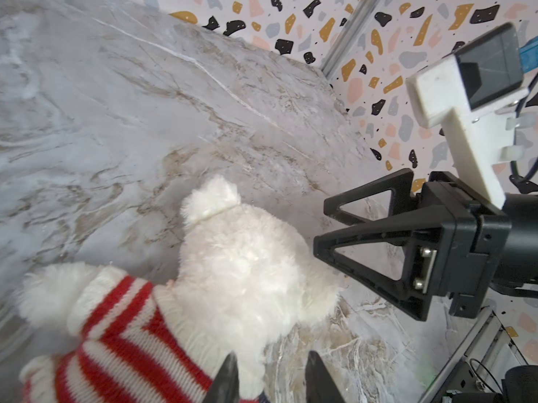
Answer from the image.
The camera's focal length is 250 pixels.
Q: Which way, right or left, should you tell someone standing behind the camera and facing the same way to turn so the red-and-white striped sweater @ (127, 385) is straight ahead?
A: Left
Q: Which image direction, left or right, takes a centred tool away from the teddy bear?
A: Right
